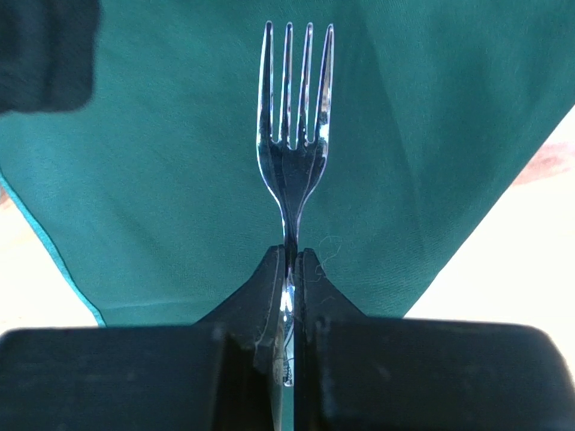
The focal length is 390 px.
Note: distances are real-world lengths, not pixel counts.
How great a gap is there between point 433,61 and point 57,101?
12.3 centimetres

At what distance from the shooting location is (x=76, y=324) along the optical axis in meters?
0.294

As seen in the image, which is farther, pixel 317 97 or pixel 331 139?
pixel 331 139

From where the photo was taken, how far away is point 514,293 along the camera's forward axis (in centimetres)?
17.3

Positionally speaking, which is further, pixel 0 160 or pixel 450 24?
pixel 0 160

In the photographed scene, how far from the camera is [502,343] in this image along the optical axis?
3.3 centimetres

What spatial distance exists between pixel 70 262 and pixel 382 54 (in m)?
0.236

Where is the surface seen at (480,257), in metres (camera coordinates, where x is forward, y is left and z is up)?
(0.170, -0.085, -0.018)

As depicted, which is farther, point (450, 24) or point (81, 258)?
point (81, 258)

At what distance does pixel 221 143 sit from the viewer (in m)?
0.184

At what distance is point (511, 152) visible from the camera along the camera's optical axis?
14.6 cm

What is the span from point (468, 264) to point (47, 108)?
0.552ft

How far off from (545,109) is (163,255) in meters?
0.200

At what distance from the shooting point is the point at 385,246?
0.181 m

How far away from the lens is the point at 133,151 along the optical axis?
0.203 meters

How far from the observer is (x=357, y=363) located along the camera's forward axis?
0.105ft

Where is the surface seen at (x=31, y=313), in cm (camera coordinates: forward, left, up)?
(30.8, 20.6, -7.9)
